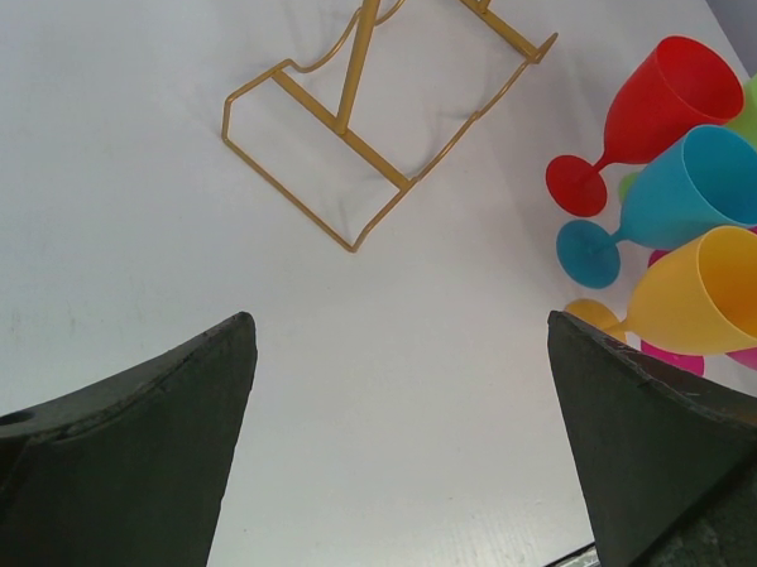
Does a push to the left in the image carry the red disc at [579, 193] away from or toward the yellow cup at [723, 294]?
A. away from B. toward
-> A
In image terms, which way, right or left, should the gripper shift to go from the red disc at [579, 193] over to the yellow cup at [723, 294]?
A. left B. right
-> B
